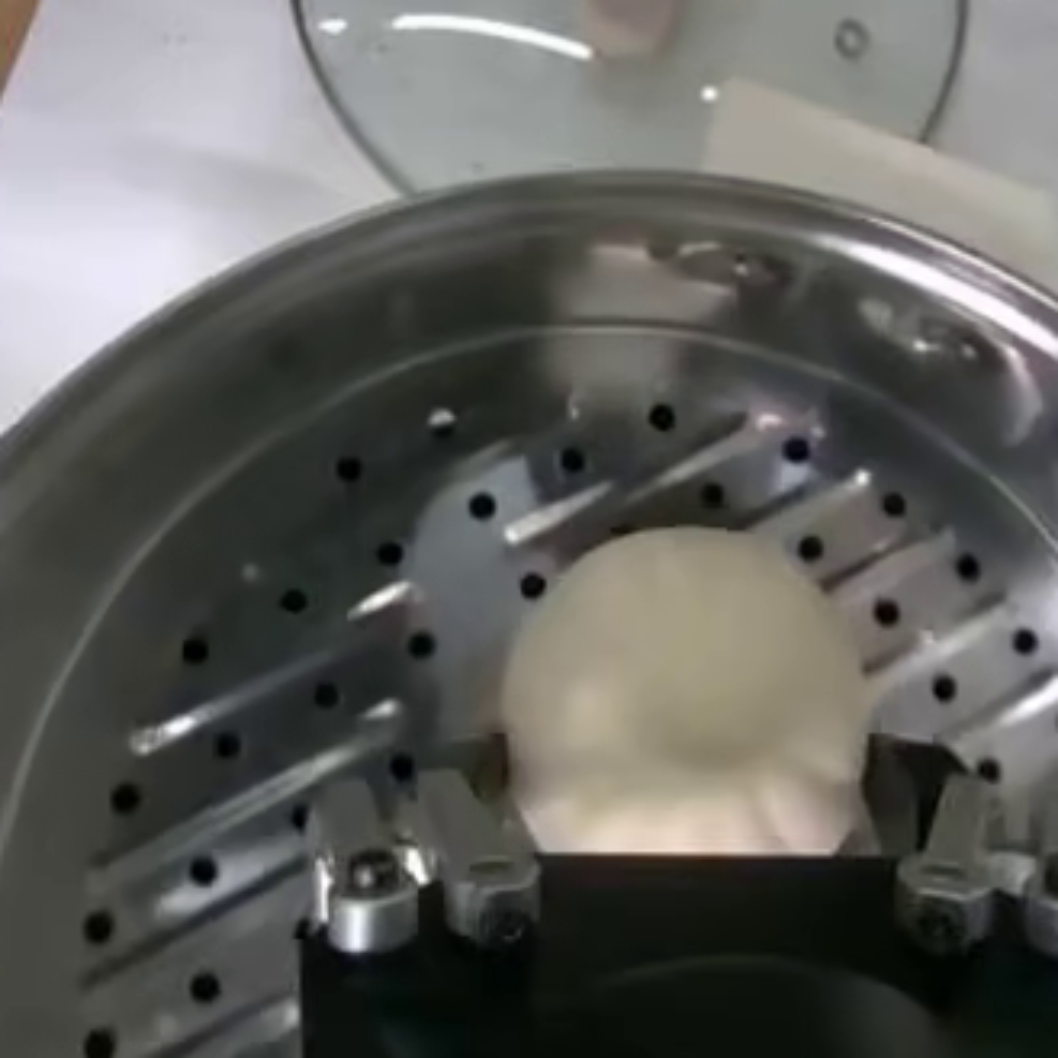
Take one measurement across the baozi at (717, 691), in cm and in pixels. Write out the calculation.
Physical size ≈ 8.1 cm
Edge pixels: (503, 691), (873, 691)
Apparent size = 873 − 503 = 370 px
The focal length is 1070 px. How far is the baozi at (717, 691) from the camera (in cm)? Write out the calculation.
Depth = focal length × physical size / apparent size = 1070 × 8.1 / 370 = 23.4 cm
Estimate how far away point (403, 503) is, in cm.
25.8
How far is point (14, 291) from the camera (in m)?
0.405
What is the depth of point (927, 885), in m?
0.151
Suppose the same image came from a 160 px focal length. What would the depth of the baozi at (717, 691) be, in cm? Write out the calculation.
Depth = focal length × physical size / apparent size = 160 × 8.1 / 370 = 3.5 cm
